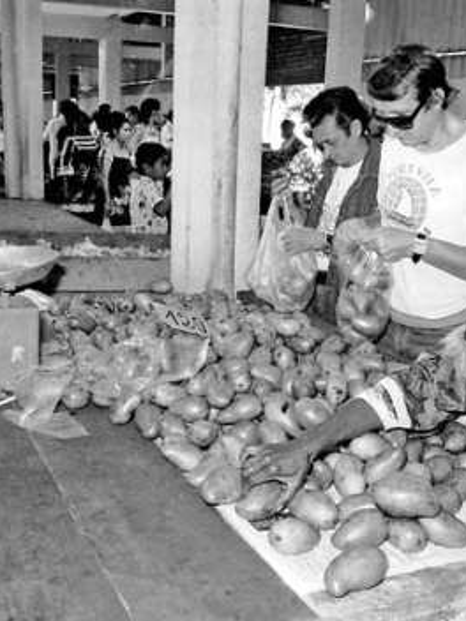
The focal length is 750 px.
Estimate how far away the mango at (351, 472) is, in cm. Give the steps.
Edges: (343, 453), (343, 497)
True span ≈ 9.8 cm
Apparent span = 497 - 453 = 44 px
Distance from the camera = focal length × true span / apparent span = 750 × 9.8 / 44 = 167.0 cm
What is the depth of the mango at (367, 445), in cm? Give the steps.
Edges: (348, 452), (384, 435)
True span ≈ 9.2 cm
Apparent span = √((384 - 348)² + (452 - 435)²) = 40 px
Distance from the camera = focal length × true span / apparent span = 750 × 9.2 / 40 = 172.5 cm
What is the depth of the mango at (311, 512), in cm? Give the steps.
Edges: (289, 509), (337, 509)
True span ≈ 9.9 cm
Apparent span = 337 - 289 = 48 px
Distance from the camera = focal length × true span / apparent span = 750 × 9.9 / 48 = 154.7 cm
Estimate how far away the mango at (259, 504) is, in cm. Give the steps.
Edges: (234, 510), (285, 491)
True span ≈ 11.4 cm
Apparent span = √((285 - 234)² + (510 - 491)²) = 54 px
Distance from the camera = focal length × true span / apparent span = 750 × 11.4 / 54 = 158.3 cm
